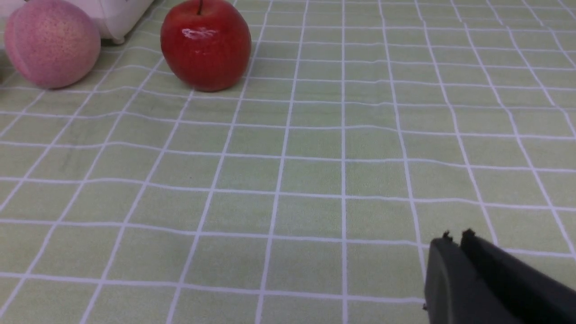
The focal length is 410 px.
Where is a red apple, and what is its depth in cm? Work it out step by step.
Position in the image: (206, 43)
Edges: (160, 45), (250, 45)
Size in pixels = 250 − 160 = 90 px
True size ≈ 7.9 cm
Depth = focal length × true size / size in pixels = 410 × 7.9 / 90 = 36.0 cm
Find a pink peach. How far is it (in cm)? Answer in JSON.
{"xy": [51, 42], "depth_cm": 35.8}
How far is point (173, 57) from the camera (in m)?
0.360
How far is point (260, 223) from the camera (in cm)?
27.2
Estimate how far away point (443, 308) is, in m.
0.088
